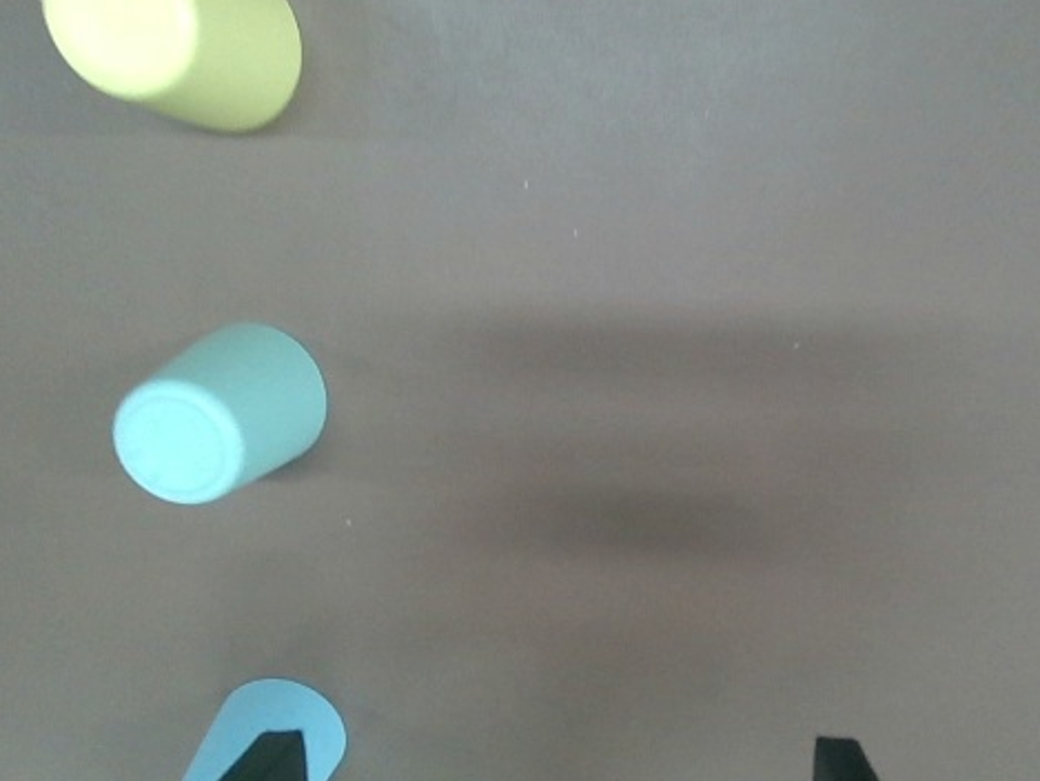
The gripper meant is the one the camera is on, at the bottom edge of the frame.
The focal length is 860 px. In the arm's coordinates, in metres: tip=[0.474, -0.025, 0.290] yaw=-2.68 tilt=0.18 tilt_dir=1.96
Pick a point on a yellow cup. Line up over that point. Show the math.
Yellow cup: pixel (174, 27)
Spot straight below the gripper: (606, 395)
Offset right in the picture ≈ -0.156 m
Offset up in the picture ≈ 0.163 m
Picture right, in the arm's axes = (cos(yaw), sin(yaw)) = (cos(-2.68), sin(-2.68)) = (-0.895, -0.445)
Picture up, in the arm's axes = (-sin(yaw), cos(yaw)) = (0.445, -0.895)
Move = offset right * picture right + offset up * picture up = -0.156 * (-0.895, -0.445) + 0.163 * (0.445, -0.895) = (0.212, -0.076) m
Goal = tip + move = (0.474, -0.025) + (0.212, -0.076) = (0.686, -0.101) m
Length of the move = sqrt(0.212^2 + (-0.076)^2) = 0.225 m
Lined up before moving (within 0.02 m)? 0.225 >= 0.02, so no
